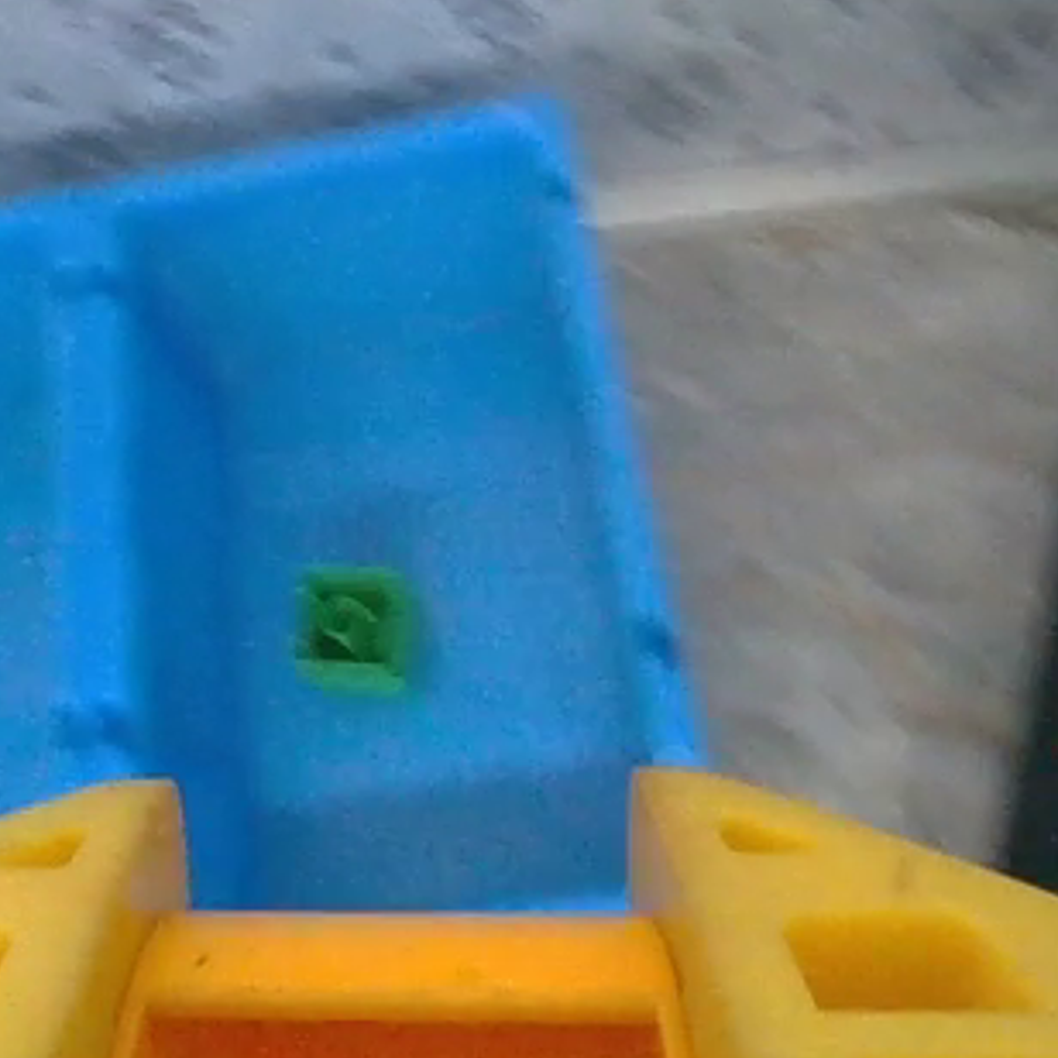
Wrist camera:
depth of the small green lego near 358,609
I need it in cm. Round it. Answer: 42
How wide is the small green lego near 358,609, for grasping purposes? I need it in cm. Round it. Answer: 4
